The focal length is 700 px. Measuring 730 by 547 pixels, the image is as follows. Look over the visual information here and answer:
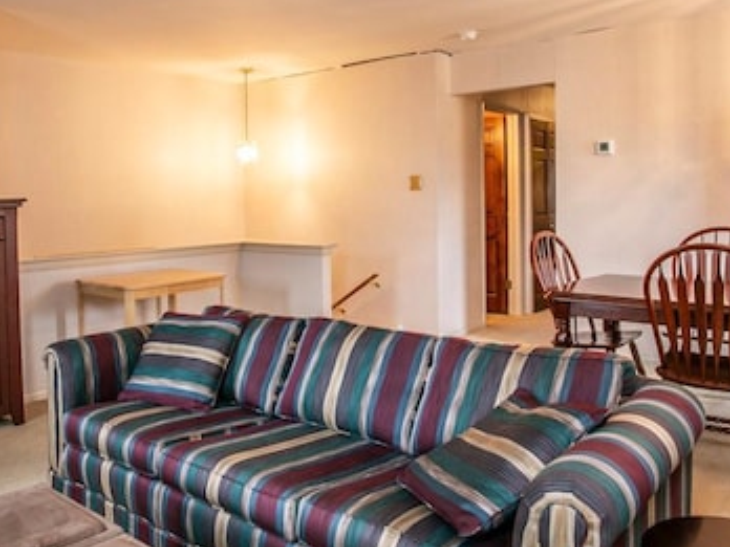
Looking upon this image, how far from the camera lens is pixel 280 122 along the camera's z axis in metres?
6.73

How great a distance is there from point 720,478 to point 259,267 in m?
3.54

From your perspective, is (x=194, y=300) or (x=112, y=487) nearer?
(x=112, y=487)

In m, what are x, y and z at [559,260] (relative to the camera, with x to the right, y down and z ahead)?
(1.13, -0.08, 4.11)

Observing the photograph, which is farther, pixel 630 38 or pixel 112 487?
pixel 630 38

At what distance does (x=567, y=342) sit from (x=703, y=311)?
89cm

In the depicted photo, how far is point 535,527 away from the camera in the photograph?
4.70ft

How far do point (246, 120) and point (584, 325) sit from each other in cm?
392

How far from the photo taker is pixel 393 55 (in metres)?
5.80

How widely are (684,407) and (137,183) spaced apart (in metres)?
5.38

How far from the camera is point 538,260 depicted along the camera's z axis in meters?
3.99

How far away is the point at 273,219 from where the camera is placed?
22.7 feet

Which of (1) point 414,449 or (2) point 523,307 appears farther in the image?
(2) point 523,307

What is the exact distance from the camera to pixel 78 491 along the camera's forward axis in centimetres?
264

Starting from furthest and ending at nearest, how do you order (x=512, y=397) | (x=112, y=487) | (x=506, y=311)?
(x=506, y=311) → (x=112, y=487) → (x=512, y=397)

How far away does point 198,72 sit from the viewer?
20.7 feet

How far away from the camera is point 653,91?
4.86m

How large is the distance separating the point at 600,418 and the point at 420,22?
11.7ft

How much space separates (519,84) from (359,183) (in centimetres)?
162

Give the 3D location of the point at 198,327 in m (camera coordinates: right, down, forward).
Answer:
(-0.67, 0.21, 2.84)

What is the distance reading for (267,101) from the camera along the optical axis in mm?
6803

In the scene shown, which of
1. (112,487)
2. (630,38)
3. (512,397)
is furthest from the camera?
(630,38)

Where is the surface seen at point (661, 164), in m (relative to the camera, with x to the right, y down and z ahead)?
(2.07, -0.77, 4.90)
